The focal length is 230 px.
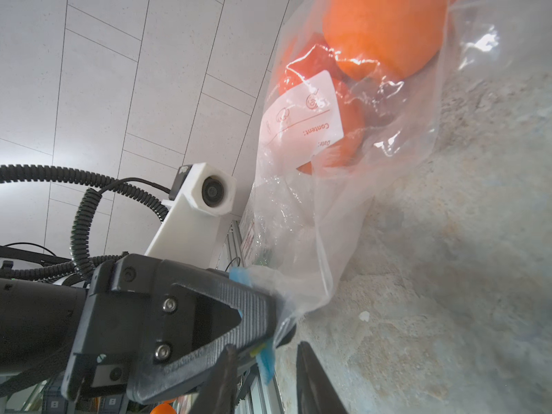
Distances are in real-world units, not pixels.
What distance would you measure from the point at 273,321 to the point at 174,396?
73 mm

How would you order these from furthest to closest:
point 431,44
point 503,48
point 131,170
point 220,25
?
point 131,170
point 220,25
point 431,44
point 503,48

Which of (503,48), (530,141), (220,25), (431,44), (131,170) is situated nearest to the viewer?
(530,141)

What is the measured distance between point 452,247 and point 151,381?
0.173 metres

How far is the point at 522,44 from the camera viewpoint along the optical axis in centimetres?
12.4

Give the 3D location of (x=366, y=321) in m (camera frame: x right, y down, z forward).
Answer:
(0.063, 0.074, 0.161)

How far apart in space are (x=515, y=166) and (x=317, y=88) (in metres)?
0.122

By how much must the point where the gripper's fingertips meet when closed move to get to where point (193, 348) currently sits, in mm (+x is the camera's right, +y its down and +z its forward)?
(-47, 26, 42)

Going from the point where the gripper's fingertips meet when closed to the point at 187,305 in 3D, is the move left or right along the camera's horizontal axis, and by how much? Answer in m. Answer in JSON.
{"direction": "left", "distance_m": 0.051}

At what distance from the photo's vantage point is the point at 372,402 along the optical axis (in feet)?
0.460

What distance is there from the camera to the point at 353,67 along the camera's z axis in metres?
0.168

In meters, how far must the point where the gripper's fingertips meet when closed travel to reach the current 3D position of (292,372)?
0.160

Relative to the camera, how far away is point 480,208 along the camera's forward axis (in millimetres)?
119

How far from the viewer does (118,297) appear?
0.133 m

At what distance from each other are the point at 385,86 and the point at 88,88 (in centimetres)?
58.5

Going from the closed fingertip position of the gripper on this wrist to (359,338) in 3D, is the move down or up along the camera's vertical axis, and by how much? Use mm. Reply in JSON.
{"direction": "down", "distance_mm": 32}

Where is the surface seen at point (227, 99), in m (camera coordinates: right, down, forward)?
(-0.115, -0.233, 0.546)

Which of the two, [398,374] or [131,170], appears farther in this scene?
[131,170]

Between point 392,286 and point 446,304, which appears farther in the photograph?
point 392,286

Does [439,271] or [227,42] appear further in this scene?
[227,42]

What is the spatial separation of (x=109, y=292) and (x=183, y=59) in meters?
0.515

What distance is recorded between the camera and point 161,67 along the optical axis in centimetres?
49.9

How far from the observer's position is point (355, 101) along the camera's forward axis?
0.577 feet

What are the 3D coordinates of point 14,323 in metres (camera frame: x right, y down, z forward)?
(-0.165, 0.068, 0.138)

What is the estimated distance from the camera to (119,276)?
0.130 metres

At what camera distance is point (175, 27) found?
482 millimetres

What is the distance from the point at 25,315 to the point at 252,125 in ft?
1.680
